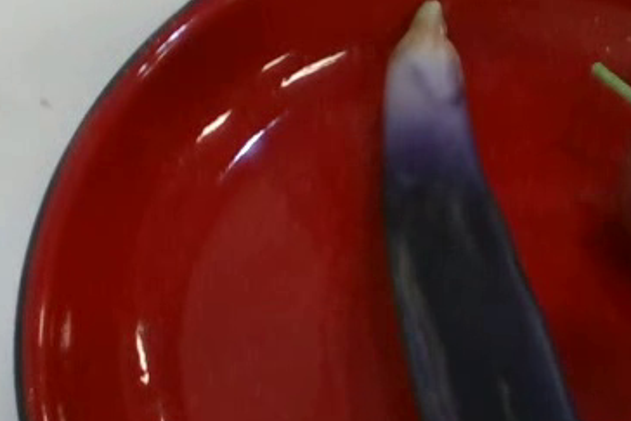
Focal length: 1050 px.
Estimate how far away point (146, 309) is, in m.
0.31
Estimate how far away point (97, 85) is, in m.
0.35
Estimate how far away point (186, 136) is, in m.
0.32
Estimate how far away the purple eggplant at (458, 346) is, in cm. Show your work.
Physical span ≈ 3.5 cm
Endpoints: (409, 363), (544, 318)
Span in the image = √((544 - 409)² + (363 - 318)²) = 142 px
Distance = focal length × physical span / span in the image = 1050 × 3.5 / 142 = 25.9 cm
